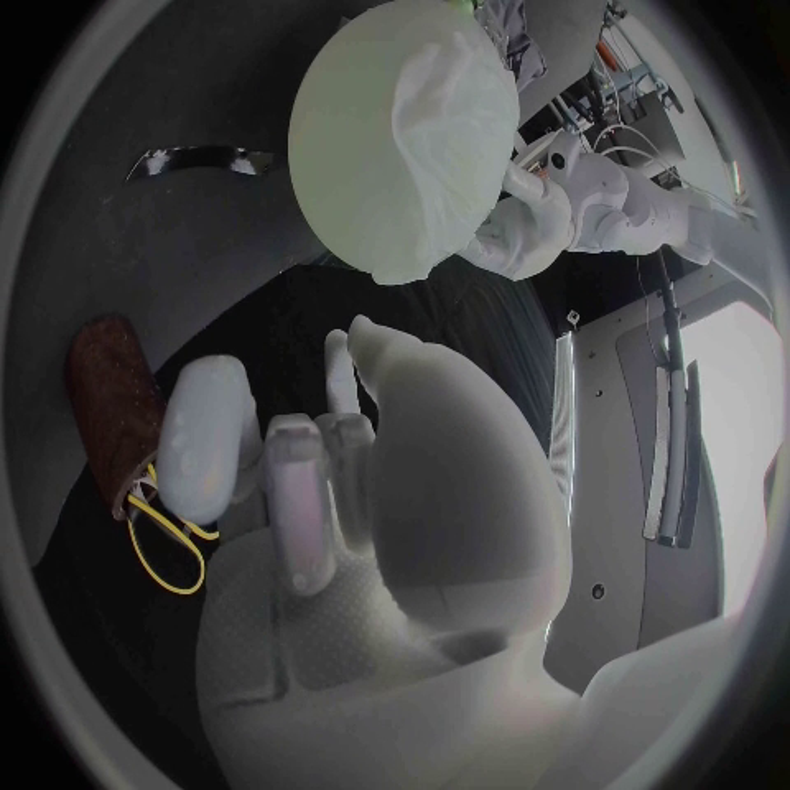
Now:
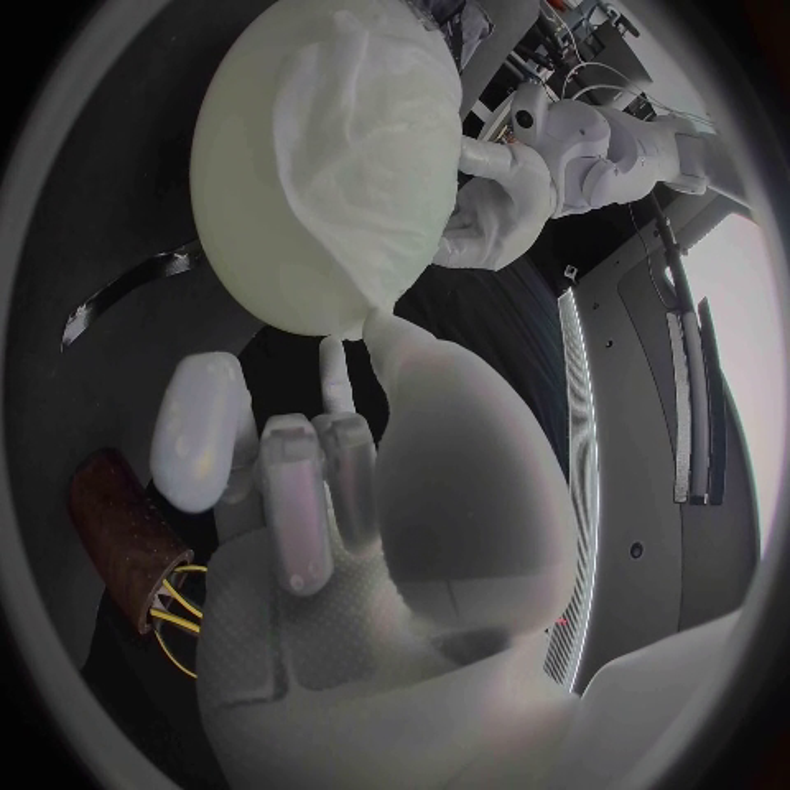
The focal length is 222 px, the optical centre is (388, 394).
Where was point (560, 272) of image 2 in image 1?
[563, 315]
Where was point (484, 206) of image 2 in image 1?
[513, 224]
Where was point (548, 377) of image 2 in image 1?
[536, 409]
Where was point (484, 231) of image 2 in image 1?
[510, 244]
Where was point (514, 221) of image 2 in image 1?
[536, 242]
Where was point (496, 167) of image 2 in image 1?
[530, 193]
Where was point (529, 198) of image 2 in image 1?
[551, 227]
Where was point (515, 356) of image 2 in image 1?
[508, 380]
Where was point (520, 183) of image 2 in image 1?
[546, 213]
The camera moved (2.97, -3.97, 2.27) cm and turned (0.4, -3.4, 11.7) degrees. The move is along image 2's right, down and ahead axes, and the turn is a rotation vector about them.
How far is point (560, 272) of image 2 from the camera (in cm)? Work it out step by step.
In image 1: (563, 315)
Lens distortion: too large to triangulate
Depth by eye ≈ 194.7 cm
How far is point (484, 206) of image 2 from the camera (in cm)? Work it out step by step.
In image 1: (513, 224)
Lens distortion: too large to triangulate
Depth by eye ≈ 19.9 cm
